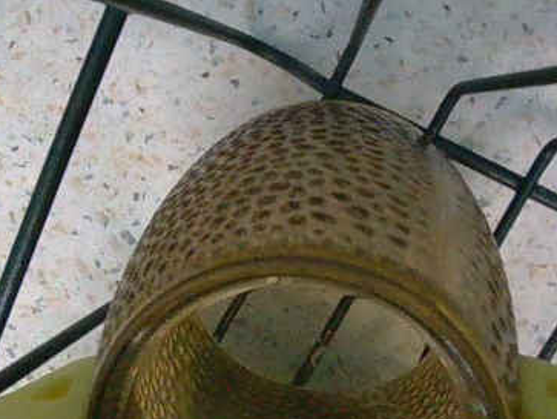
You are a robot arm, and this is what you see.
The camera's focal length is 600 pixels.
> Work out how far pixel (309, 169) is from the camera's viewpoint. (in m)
0.082
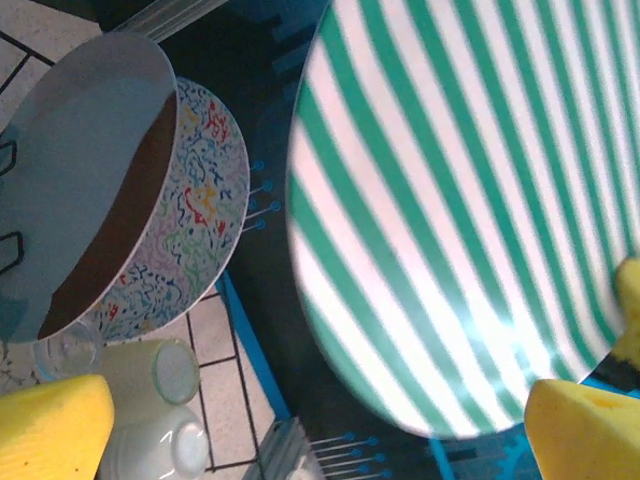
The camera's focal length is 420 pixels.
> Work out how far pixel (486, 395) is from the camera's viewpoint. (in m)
0.203
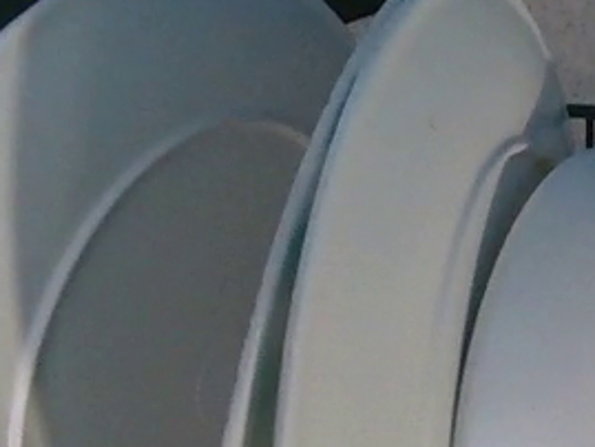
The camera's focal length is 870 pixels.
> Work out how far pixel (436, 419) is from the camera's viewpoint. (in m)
0.177
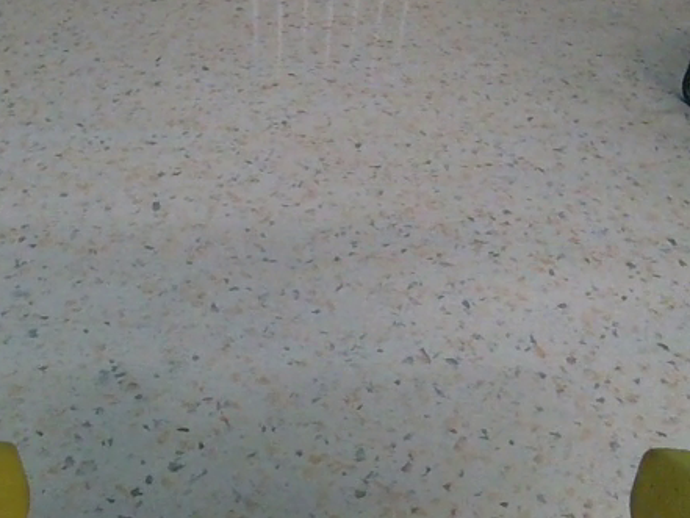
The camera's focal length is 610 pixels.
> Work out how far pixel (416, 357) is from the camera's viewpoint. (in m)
0.205
